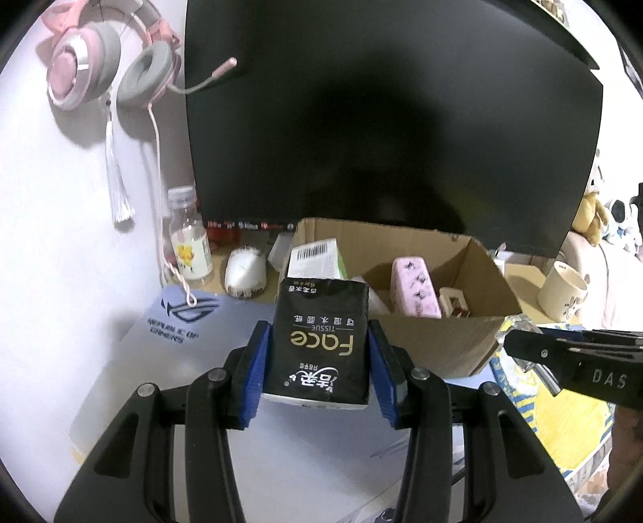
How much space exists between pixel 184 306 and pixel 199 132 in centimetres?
22.9

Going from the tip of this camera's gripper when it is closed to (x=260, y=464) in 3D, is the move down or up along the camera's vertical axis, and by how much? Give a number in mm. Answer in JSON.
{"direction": "down", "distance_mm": 134}

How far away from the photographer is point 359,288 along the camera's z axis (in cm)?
12.4

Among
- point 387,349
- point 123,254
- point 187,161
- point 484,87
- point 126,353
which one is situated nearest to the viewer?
point 387,349

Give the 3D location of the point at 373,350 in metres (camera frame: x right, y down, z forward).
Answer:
(0.024, 0.037, 0.099)

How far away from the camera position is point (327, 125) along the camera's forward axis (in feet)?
0.760

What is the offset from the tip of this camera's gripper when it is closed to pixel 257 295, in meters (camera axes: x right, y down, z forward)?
(-0.084, 0.011, 0.207)

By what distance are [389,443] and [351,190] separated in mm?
268

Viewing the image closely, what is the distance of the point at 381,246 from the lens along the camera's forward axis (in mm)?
308

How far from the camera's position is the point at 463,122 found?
8.25 inches

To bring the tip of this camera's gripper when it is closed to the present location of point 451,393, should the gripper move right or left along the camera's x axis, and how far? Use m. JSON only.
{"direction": "right", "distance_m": 0.046}

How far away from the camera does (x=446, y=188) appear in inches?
10.35

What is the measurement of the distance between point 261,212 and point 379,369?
0.254 meters

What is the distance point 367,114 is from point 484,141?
14.6 cm

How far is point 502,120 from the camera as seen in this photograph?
0.642 ft

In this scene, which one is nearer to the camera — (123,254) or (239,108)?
(239,108)

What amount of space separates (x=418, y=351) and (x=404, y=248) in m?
0.152

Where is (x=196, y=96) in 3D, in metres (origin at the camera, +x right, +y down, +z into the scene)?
(-0.135, -0.186, 0.206)

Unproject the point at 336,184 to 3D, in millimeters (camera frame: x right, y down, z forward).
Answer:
(22, -90, 273)

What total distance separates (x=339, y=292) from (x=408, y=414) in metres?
0.070

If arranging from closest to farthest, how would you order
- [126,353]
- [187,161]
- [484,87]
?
[484,87], [126,353], [187,161]

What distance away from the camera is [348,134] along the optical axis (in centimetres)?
23.7

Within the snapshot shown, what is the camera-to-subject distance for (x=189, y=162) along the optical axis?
41.8 centimetres

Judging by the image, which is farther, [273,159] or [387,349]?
[273,159]

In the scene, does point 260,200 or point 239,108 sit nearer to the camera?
point 239,108

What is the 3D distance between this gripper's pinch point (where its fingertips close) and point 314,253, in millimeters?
106

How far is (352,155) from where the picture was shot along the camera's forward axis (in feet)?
0.823
